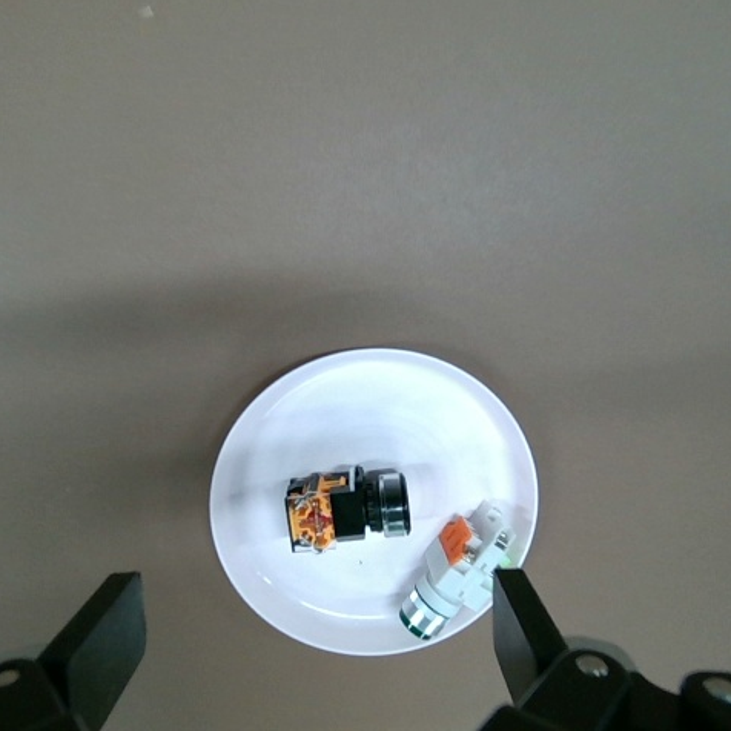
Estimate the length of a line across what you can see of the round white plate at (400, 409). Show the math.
True span ≈ 18.4 cm
Edge pixels: (273, 623), (471, 376)
Span in the image = sqrt((471 - 273)^2 + (623 - 376)^2) = 317 px
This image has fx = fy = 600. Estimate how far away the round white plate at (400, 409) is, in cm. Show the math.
Distance from the camera = focal length * true span / span in the image = 600 * 18.4 / 317 = 34.8 cm
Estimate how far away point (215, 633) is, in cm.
36.3
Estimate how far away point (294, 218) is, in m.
0.317
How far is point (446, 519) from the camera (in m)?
0.353
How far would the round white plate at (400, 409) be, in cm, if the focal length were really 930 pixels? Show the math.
Distance from the camera = focal length * true span / span in the image = 930 * 18.4 / 317 = 54.0 cm
